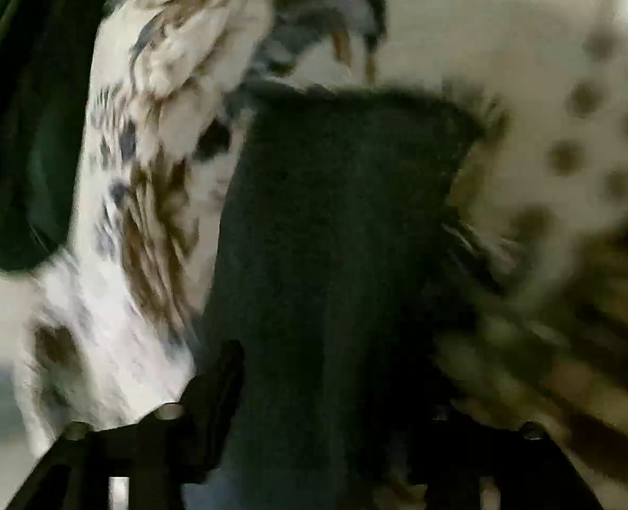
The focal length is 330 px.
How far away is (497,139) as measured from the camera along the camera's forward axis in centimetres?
8.2

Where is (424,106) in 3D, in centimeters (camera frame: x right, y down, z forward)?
(3.6, -4.9, 9.4)

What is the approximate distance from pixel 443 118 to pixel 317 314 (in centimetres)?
8.2

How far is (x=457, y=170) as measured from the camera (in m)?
0.09

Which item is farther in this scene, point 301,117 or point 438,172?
point 301,117

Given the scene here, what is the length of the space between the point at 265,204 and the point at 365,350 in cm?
7.0

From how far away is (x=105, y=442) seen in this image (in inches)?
2.51

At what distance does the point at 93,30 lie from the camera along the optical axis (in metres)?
0.27

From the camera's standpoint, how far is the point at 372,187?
10.4 centimetres

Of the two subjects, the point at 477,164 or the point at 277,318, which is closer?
the point at 477,164

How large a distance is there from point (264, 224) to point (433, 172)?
7.1 centimetres

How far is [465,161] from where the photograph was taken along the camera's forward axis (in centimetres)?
8.9

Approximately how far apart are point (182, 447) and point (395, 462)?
81mm

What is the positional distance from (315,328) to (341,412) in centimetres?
3.4

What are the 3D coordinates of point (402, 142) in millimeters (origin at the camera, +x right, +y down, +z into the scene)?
(29, -36, 97)

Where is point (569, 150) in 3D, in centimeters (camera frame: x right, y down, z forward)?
(7.3, -3.0, 6.7)

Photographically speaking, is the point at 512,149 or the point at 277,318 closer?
the point at 512,149

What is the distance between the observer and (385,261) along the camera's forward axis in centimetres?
10.3

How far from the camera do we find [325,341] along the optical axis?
11.7 cm

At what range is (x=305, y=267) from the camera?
12.2 cm

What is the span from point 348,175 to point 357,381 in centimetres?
7.2
